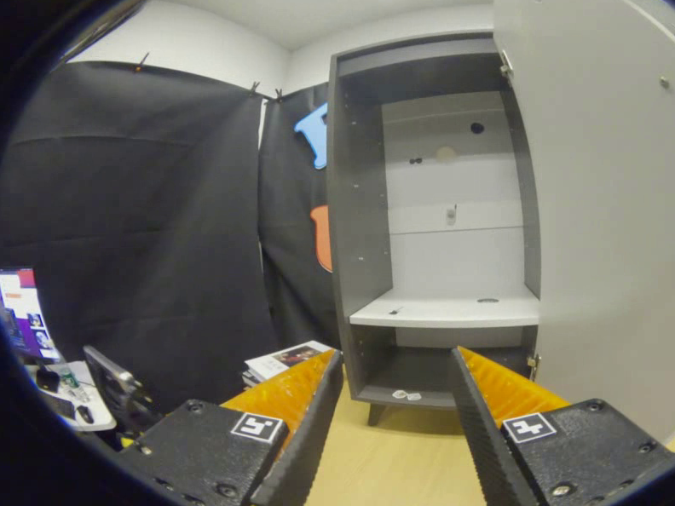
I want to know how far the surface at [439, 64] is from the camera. Roughly 42.3 cm.
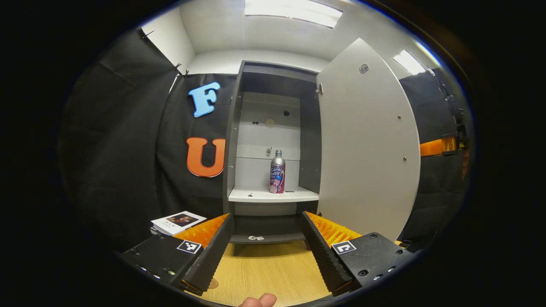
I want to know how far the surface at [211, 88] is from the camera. Roughly 95.2 cm.
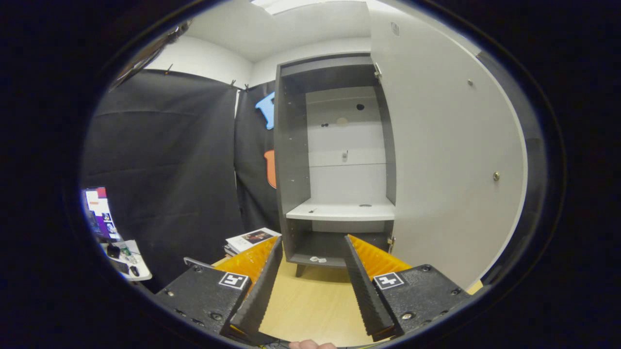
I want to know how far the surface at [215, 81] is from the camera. Roughly 86.1 cm.
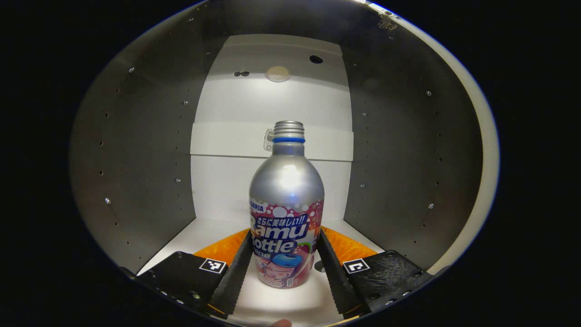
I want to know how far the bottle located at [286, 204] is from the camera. Roughly 8.7 cm.
